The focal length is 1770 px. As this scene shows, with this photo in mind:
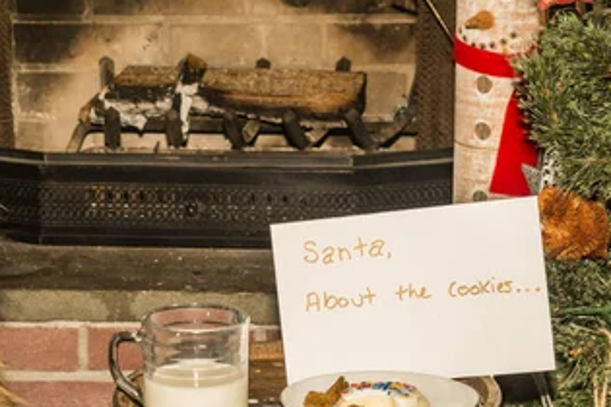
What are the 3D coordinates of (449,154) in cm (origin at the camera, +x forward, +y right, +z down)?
(397, 32, -11)

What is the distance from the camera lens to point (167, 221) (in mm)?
4070

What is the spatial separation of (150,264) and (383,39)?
797mm

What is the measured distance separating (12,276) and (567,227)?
1.56 metres

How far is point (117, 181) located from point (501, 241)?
1615 millimetres

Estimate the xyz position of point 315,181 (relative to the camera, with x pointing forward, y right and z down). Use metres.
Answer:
(3.97, 0.02, -0.05)

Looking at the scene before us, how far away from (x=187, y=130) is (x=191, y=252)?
312mm

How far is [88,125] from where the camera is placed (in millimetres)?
4286

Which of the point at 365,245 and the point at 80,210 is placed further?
the point at 80,210

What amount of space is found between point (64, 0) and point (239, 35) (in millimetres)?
434

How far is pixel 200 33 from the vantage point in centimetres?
431

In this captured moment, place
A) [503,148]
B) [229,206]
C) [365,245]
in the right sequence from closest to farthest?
[365,245] < [503,148] < [229,206]

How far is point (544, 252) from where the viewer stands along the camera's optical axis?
2.83 m

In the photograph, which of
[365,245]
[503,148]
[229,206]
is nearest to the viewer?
[365,245]

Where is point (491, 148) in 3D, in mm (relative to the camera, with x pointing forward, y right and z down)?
(3418, 358, -106)

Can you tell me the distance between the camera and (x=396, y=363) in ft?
8.57

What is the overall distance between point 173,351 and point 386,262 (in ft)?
1.16

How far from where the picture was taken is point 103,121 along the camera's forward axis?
4.24 metres

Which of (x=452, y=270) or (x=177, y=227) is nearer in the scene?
(x=452, y=270)

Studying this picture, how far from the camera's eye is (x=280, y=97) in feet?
13.6

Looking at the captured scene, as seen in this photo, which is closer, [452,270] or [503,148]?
[452,270]

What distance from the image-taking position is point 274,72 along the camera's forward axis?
4235 millimetres

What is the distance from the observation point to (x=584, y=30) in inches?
112
